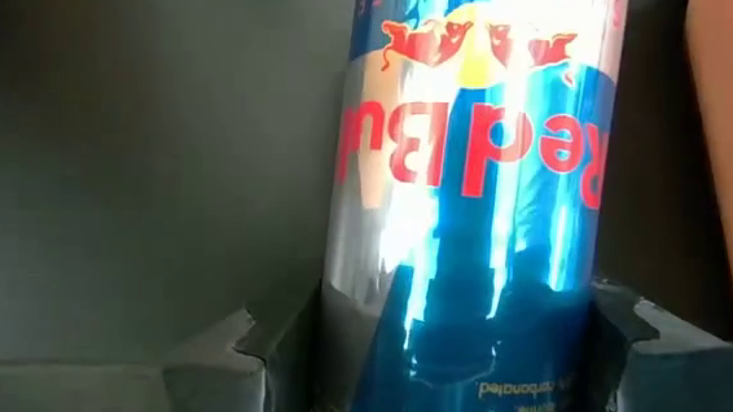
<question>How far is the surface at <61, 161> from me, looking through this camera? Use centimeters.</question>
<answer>I'd estimate 14.6 centimeters.</answer>
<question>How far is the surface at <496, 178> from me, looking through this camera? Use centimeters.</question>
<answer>I'd estimate 6.8 centimeters.</answer>
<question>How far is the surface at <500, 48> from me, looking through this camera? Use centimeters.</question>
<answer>I'd estimate 6.8 centimeters.</answer>
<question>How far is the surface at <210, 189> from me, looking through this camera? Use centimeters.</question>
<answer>I'd estimate 15.2 centimeters.</answer>
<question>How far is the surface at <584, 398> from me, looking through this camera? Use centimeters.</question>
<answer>I'd estimate 7.2 centimeters.</answer>
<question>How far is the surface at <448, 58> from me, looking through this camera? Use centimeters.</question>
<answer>I'd estimate 6.9 centimeters.</answer>
